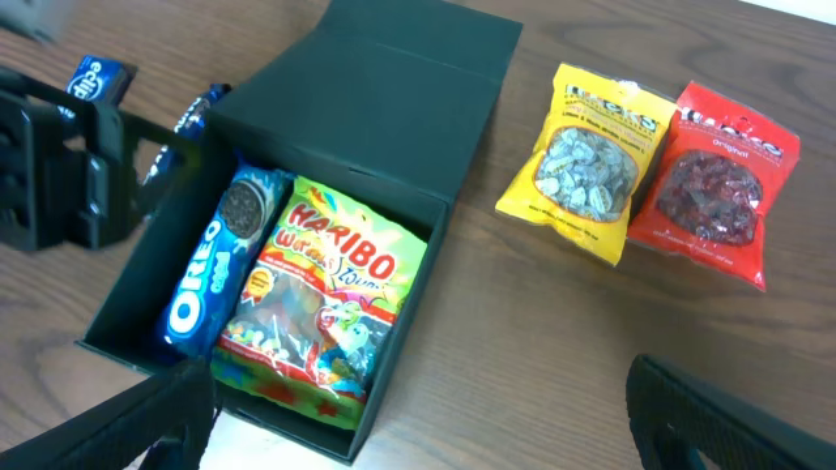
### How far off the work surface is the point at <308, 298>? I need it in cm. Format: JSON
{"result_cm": 2.3}

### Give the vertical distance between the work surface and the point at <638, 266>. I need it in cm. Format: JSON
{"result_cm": 0.0}

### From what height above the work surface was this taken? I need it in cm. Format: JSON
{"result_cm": 36.2}

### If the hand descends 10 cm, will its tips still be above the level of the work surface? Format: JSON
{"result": true}

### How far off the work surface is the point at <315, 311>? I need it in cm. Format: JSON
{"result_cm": 1.9}

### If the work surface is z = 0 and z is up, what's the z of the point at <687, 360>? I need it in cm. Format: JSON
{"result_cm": 0.0}

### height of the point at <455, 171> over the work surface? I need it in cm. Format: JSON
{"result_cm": 6.8}

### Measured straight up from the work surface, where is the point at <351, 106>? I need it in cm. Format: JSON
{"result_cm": 5.1}

